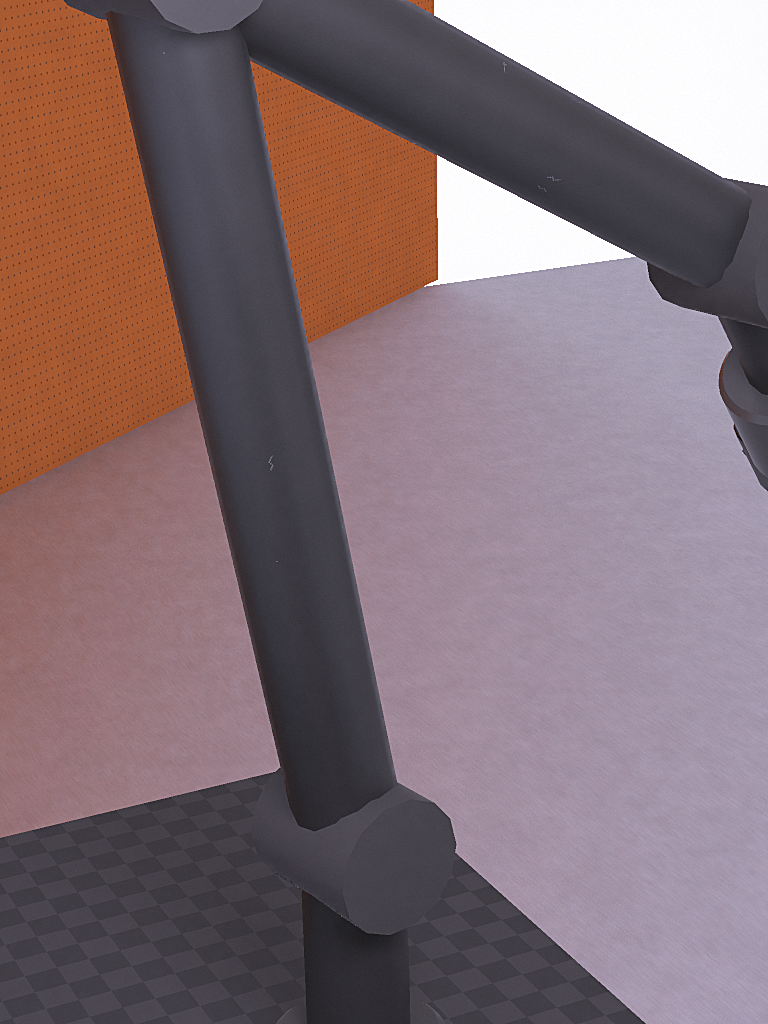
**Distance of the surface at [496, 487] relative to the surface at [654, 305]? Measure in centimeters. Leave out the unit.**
145.2

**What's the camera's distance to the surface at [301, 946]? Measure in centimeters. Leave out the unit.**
105.7

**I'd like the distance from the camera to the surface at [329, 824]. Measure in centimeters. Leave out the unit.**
86.4

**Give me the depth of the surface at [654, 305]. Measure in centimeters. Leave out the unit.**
534.8

